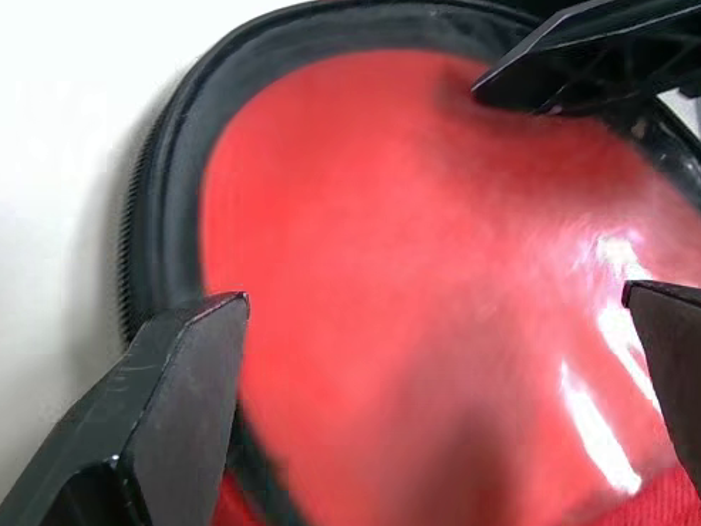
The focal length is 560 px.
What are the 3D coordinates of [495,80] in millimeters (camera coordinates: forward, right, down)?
(164, 44, -55)

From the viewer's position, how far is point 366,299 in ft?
0.403

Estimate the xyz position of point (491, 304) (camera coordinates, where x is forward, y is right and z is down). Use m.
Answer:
(0.134, 0.034, 0.010)

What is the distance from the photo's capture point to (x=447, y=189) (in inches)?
5.76

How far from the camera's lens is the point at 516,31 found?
0.596 ft

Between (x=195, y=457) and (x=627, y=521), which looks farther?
(x=627, y=521)

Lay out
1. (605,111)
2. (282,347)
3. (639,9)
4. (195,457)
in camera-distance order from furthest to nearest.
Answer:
(605,111) > (639,9) > (282,347) > (195,457)

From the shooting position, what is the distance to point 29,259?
0.120 meters

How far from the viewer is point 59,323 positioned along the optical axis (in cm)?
11.6

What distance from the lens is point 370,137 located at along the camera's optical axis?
0.145 meters

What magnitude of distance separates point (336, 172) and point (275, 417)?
0.201 ft

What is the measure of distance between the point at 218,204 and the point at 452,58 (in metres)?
0.089

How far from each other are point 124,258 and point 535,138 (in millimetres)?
117

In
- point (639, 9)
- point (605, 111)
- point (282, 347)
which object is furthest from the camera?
point (605, 111)

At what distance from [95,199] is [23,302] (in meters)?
0.029

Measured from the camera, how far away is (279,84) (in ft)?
0.467

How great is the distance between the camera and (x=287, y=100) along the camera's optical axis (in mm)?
141

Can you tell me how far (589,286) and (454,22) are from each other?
9.5 centimetres

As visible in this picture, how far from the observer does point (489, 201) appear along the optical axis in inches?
5.86

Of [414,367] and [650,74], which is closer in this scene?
[414,367]

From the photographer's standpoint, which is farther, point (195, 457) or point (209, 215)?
point (209, 215)

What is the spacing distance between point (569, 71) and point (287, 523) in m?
0.139

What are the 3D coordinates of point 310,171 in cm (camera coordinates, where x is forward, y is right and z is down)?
(13.3, -0.9, -2.2)
